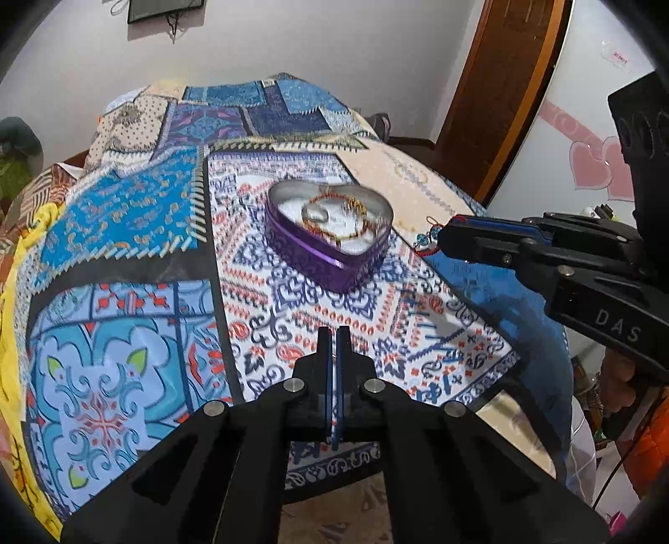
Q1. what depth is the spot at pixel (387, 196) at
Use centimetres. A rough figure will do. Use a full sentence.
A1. Seen from the camera, the spot at pixel (387, 196) lies at a depth of 29 cm.

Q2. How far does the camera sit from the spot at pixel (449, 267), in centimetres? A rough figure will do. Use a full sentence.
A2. From where the picture was taken, the spot at pixel (449, 267) is about 21 cm away.

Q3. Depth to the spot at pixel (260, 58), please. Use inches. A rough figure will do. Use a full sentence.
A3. The distance from the camera to the spot at pixel (260, 58) is 39 in.

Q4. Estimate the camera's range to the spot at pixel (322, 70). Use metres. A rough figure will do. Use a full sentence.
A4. The distance from the camera to the spot at pixel (322, 70) is 1.20 m.

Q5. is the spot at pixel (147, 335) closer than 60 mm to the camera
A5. Nope.

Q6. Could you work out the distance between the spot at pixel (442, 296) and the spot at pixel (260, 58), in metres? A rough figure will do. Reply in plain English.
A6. Straight-line distance, the spot at pixel (442, 296) to the spot at pixel (260, 58): 1.50 m.

